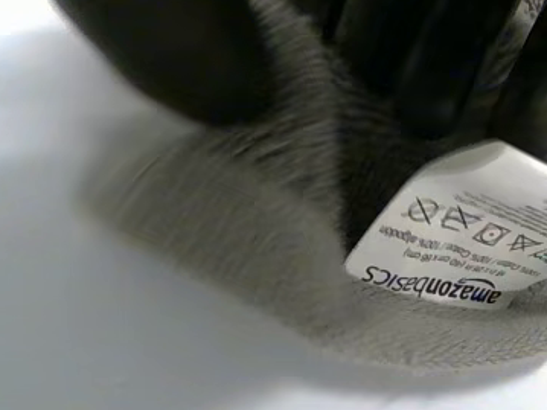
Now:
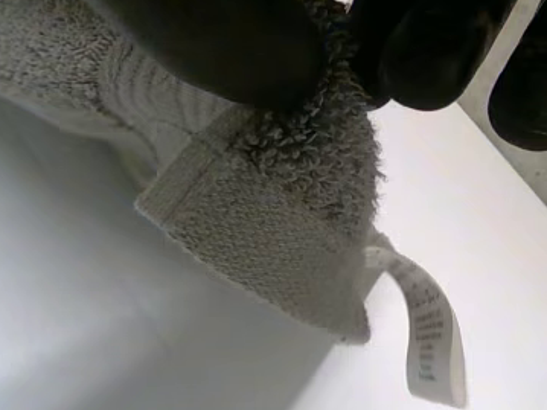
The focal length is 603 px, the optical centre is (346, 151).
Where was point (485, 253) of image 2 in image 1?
out of view
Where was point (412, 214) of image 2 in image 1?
out of view
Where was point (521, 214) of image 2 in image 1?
out of view
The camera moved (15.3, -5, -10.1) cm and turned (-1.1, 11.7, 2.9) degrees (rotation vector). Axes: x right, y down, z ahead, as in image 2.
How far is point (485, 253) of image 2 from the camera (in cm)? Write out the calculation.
In image 1: out of view, so can't triangulate
Depth by eye ~ 58.0 cm
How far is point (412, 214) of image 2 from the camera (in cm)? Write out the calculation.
In image 1: out of view, so can't triangulate
Depth by eye ~ 55.0 cm
